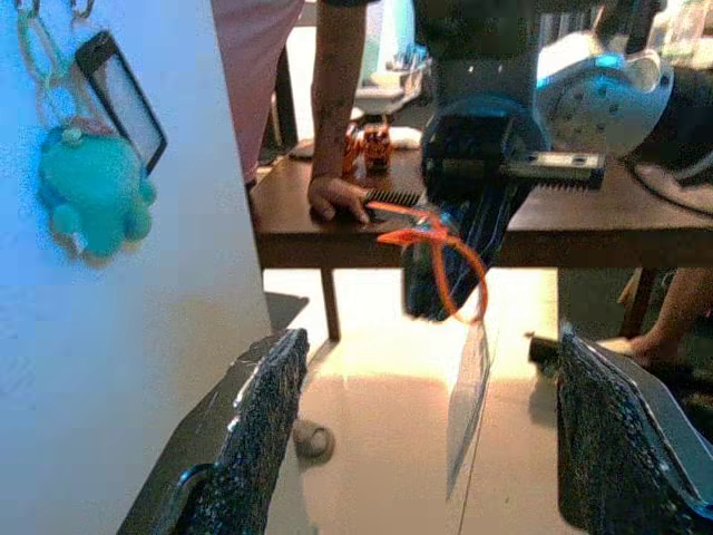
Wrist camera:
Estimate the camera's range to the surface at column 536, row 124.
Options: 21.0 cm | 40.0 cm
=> 21.0 cm
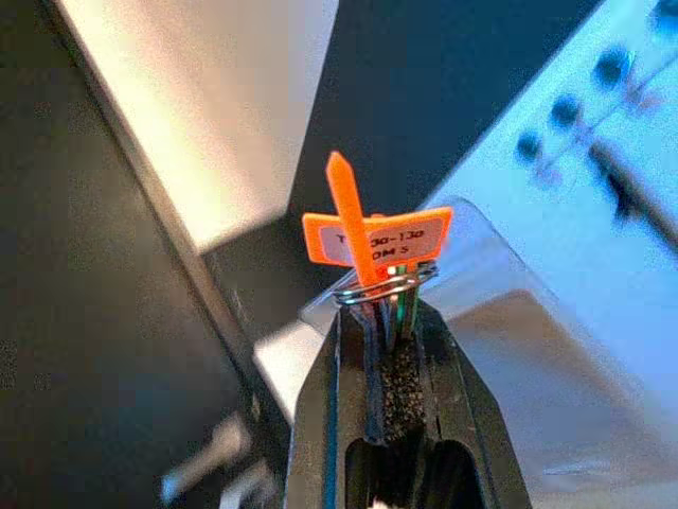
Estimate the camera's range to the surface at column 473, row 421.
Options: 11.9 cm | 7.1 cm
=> 7.1 cm
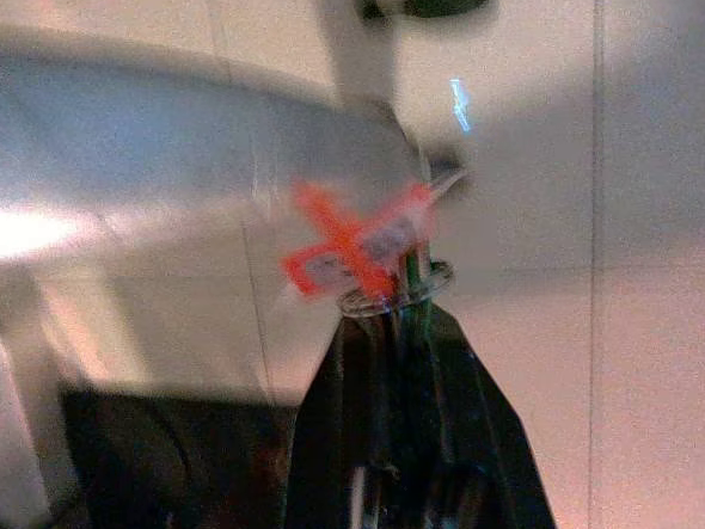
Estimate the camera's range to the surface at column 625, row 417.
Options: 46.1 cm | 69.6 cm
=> 69.6 cm
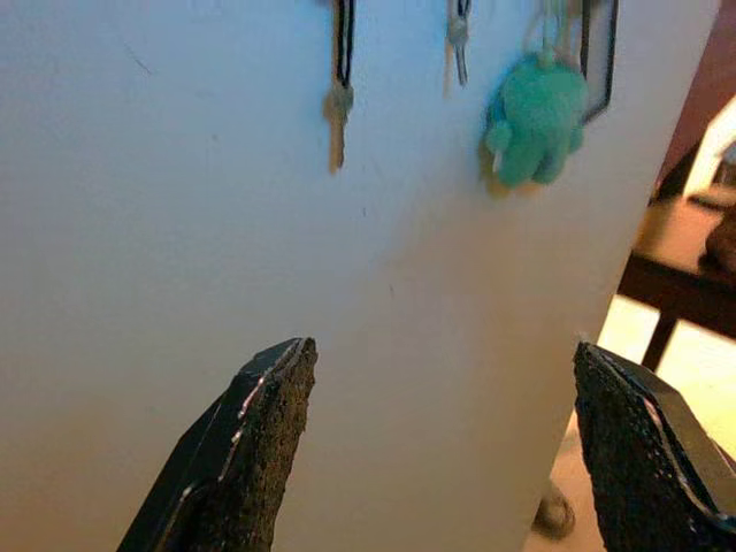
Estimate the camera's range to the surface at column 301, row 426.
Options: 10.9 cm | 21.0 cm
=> 10.9 cm
